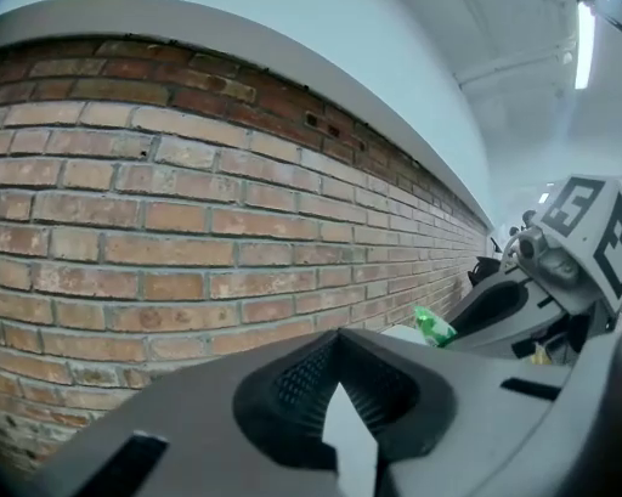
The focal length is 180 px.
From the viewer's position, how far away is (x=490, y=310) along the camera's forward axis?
11.8 centimetres

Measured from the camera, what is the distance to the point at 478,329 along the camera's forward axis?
0.10 metres

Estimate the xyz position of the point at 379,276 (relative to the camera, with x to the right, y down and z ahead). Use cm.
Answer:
(22.8, 9.6, 58.3)

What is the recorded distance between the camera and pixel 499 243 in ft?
6.93

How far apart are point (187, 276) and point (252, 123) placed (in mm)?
334

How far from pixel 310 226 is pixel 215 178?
9.03 inches

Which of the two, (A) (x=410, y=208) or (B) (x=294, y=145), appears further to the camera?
(A) (x=410, y=208)

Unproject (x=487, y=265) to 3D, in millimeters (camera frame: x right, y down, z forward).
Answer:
(1136, 126, 872)

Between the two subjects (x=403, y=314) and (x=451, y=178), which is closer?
(x=403, y=314)

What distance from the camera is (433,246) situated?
0.83 meters

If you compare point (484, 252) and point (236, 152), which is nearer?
point (236, 152)

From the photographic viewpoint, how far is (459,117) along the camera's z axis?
3.013 feet

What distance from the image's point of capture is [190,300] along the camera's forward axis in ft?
1.00

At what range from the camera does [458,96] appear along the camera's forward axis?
1.02 meters

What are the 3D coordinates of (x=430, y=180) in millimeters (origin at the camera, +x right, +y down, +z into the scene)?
(641, -371, 827)

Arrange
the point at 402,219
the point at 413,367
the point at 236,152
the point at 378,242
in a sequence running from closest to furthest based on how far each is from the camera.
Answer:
the point at 413,367 < the point at 236,152 < the point at 378,242 < the point at 402,219

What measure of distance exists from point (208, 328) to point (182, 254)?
14.4 centimetres

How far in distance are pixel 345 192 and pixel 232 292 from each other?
1.238 feet

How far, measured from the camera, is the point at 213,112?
304mm

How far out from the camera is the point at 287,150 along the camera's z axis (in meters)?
0.40

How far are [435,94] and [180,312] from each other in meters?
1.29

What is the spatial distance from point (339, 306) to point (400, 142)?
60.1cm

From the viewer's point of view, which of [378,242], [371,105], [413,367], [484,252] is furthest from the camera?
[484,252]
